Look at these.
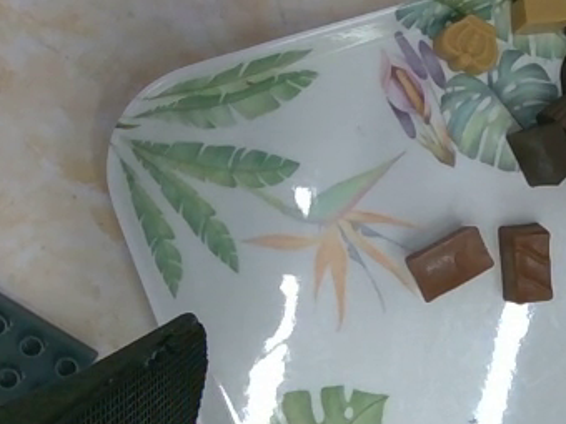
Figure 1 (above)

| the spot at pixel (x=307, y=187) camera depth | 320 mm |
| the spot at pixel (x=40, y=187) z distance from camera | 316 mm |
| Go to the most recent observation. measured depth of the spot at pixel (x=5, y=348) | 314 mm |
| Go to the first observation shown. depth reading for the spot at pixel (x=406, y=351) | 330 mm |
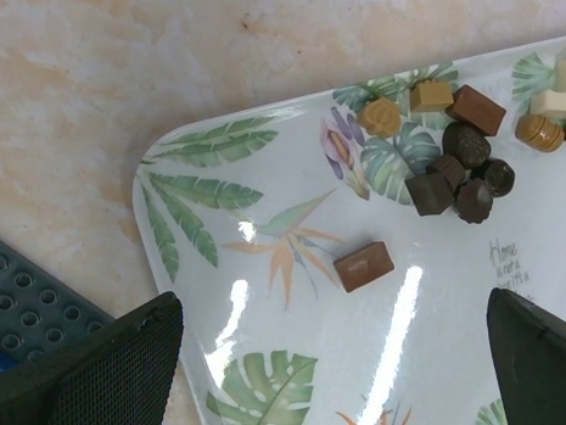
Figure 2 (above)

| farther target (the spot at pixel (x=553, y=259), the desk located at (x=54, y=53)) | the spot at pixel (x=553, y=259) |
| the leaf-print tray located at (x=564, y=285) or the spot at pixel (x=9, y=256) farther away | the leaf-print tray located at (x=564, y=285) |
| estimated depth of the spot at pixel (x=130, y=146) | 327 mm |
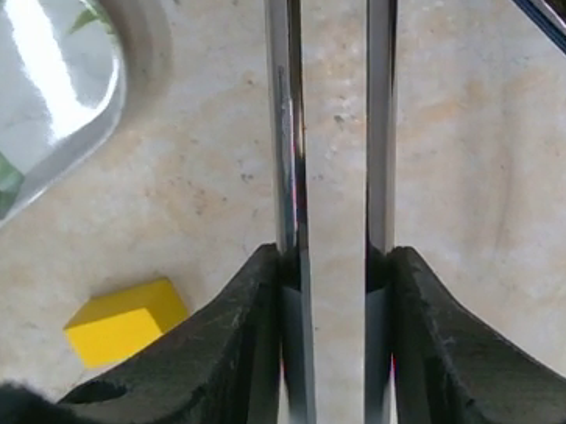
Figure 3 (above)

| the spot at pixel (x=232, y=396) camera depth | 78 mm |
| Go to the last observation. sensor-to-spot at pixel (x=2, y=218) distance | 325 mm |
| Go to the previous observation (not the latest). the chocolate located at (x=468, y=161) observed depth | 343 mm |
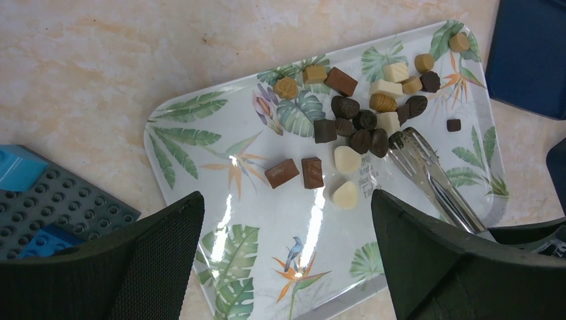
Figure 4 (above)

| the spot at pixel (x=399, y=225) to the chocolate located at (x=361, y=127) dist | 253 mm |
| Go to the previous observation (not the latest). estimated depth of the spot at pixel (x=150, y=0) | 278 mm |
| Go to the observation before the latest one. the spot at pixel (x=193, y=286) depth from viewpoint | 342 mm |
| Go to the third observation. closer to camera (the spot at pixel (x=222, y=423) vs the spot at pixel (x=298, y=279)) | the spot at pixel (x=222, y=423) |
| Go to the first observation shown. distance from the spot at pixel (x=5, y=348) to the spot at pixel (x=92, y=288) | 40 mm |
